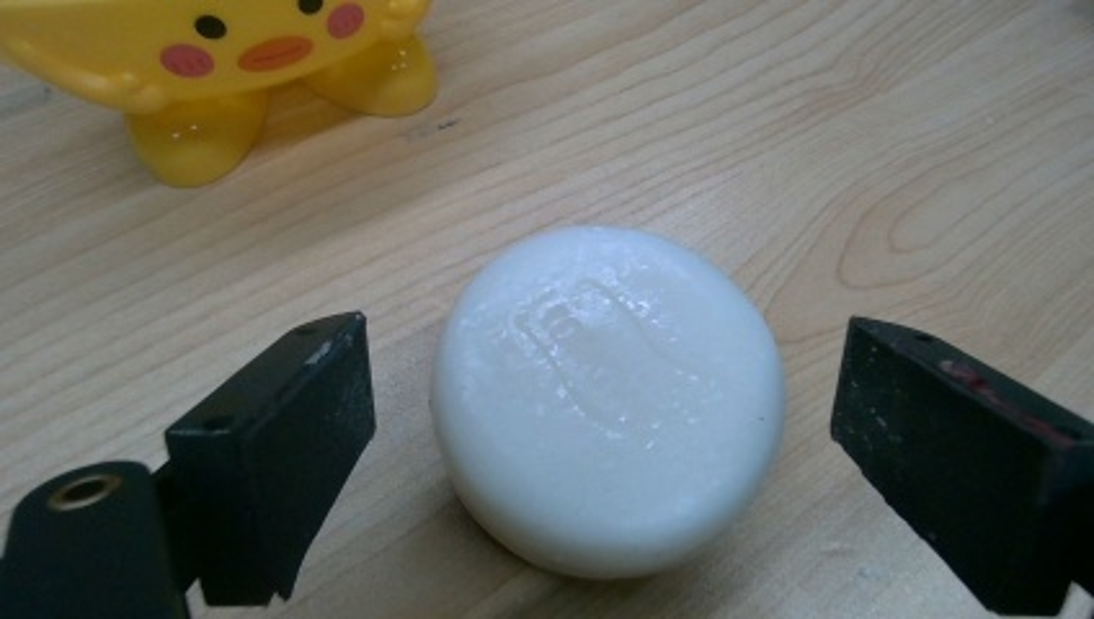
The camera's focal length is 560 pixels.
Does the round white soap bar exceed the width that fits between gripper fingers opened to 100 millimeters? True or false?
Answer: false
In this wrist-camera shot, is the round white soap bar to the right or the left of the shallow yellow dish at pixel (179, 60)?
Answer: right
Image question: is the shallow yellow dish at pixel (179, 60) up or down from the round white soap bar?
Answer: up
